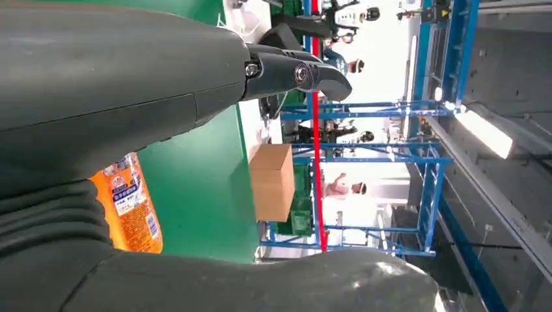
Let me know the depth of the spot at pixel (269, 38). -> About 102.2 cm
